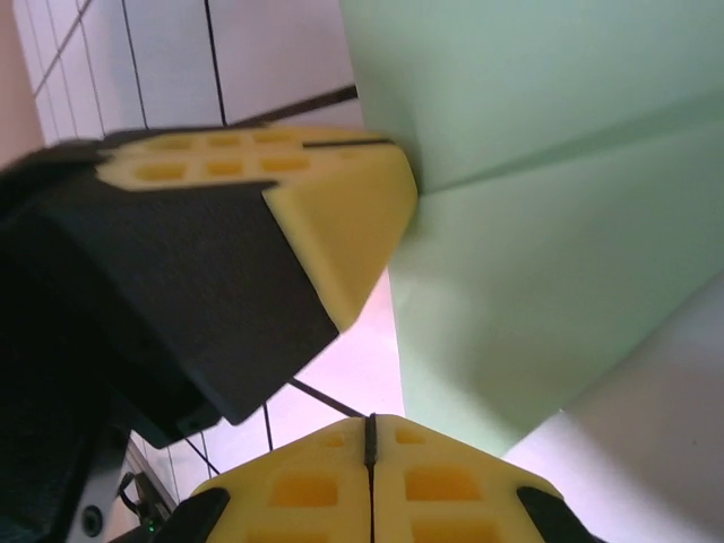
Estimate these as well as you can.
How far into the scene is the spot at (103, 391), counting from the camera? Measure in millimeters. 92 mm.
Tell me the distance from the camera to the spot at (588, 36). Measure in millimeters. 74 mm.
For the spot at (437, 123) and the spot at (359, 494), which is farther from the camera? The spot at (437, 123).
